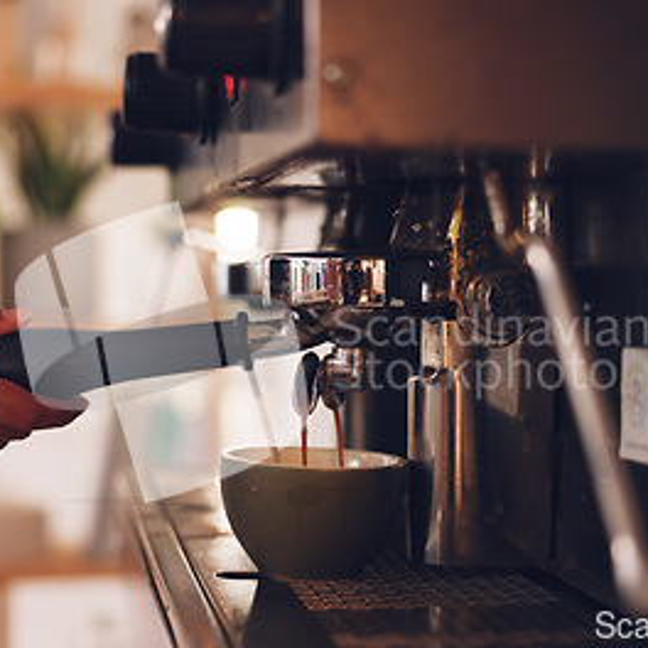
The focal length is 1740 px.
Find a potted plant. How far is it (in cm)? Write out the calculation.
Pixel: (47, 190)
Edge pixels: (13, 305), (67, 121)
Apparent span = sqrt((67 - 13)^2 + (305 - 121)^2) = 192 px
Physical span: about 22.1 cm
Depth = focal length * physical span / apparent span = 1740 * 22.1 / 192 = 200.3 cm
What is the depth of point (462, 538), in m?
1.05
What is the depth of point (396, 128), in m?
0.84
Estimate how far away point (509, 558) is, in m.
1.05
